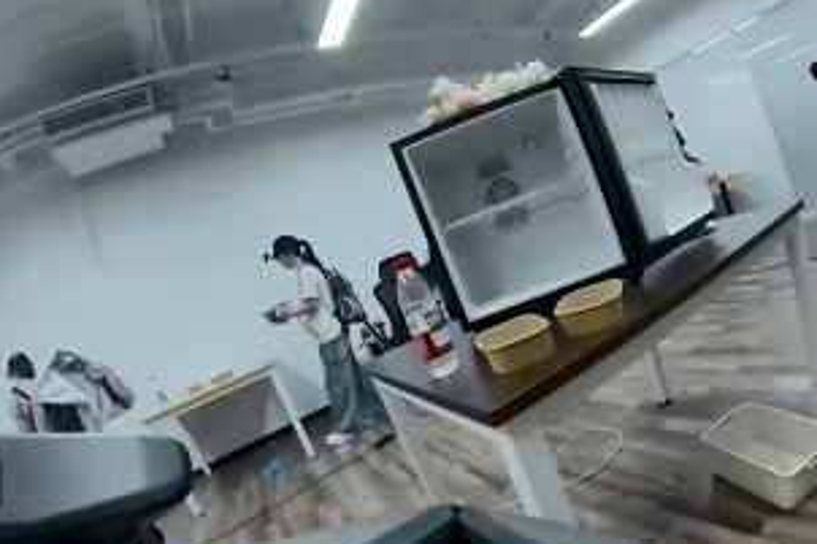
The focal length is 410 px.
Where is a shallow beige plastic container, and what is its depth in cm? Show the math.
Location: (515, 345)
Edges: (485, 354), (551, 330)
Size in the image = sqrt((551 - 485)**2 + (354 - 330)**2) = 70 px
Real size ~ 10.8 cm
Depth = focal length * real size / size in the image = 410 * 10.8 / 70 = 63.3 cm
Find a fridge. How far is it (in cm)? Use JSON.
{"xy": [564, 185], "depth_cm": 106.2}
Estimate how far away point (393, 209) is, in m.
4.114
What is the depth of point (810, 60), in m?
2.961
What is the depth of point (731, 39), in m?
3.572
